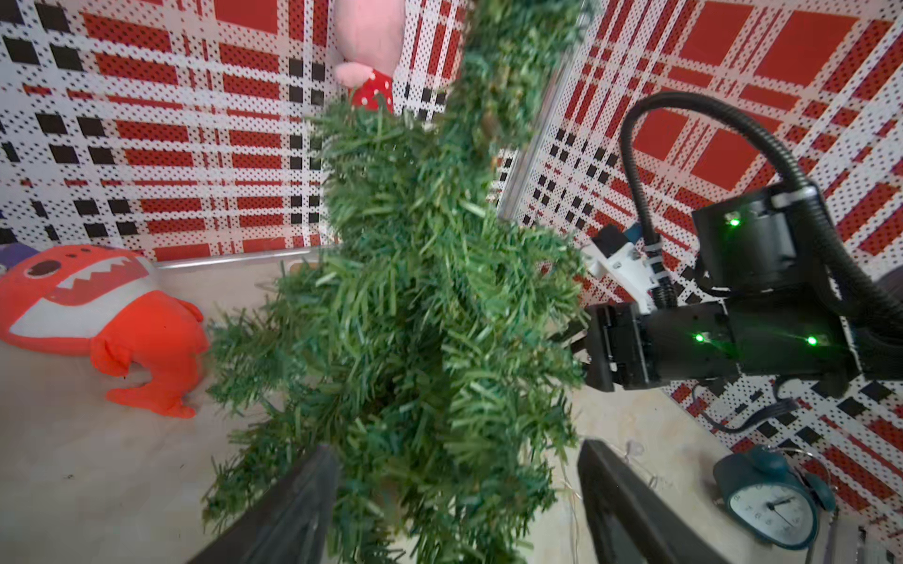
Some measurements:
Query: With the camera turning leftward, would whatever is at the centre of the current view leave the shot later or earlier than the orange shark plush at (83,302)?
Result: Earlier.
Query: First claim: the tree is closer to the camera than the orange shark plush. Second claim: the orange shark plush is closer to the camera than the tree. Which should be rejected, the first claim or the second claim?
Result: The second claim.
Query: For someone standing across from the camera and looking straight back at it, is the tree to the right or left of the orange shark plush?
Result: Left.
Query: Suppose the orange shark plush and the tree were aligned directly in front of the lens, one behind the other. Which would hide the other, the orange shark plush or the tree?
Result: The tree.
